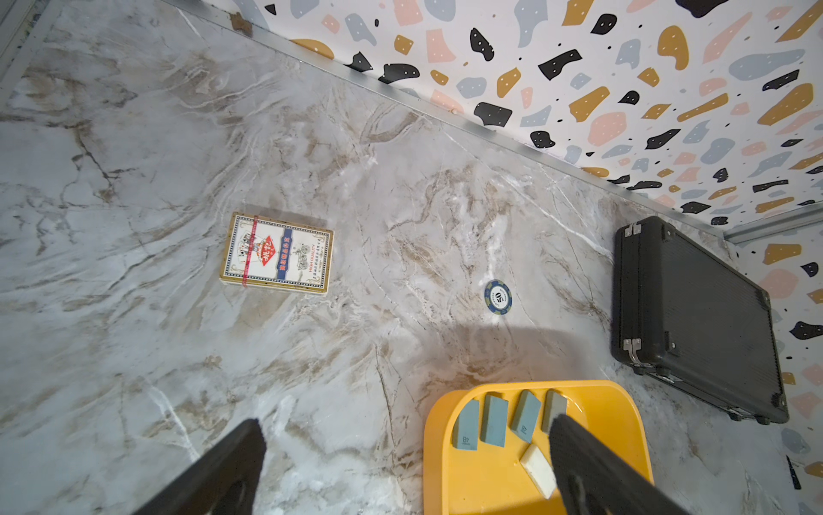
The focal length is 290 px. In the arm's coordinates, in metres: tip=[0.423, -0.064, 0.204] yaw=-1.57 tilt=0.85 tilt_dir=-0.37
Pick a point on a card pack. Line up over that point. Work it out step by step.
Card pack: pixel (276, 254)
Going straight down, the gripper lands at: (327, 389)
Offset right in the image ~ -0.056 m
Offset up in the image ~ 0.108 m
Image right, in the arm's axes = (cos(yaw), sin(yaw)) = (cos(-1.57), sin(-1.57)) = (0.001, -1.000)
Image up, in the arm's axes = (-sin(yaw), cos(yaw)) = (1.000, 0.001)
Move = offset right * image right + offset up * image up = -0.056 * (0.001, -1.000) + 0.108 * (1.000, 0.001) = (0.108, 0.056) m
Target = tip + move = (0.423, -0.064) + (0.108, 0.056) = (0.531, -0.008) m
Distance to move = sqrt(0.108**2 + 0.056**2) = 0.122 m
Lined up before moving (within 0.02 m)? 0.122 >= 0.02, so no
